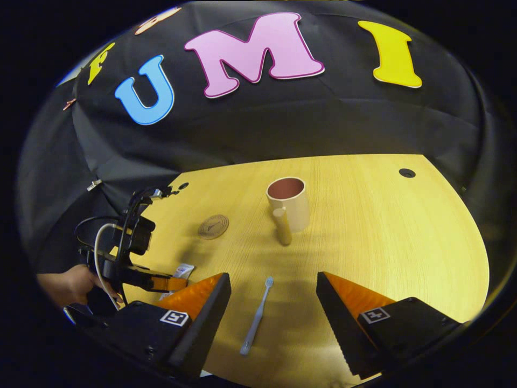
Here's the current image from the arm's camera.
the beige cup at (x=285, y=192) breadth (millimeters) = 66
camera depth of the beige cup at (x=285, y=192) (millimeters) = 364
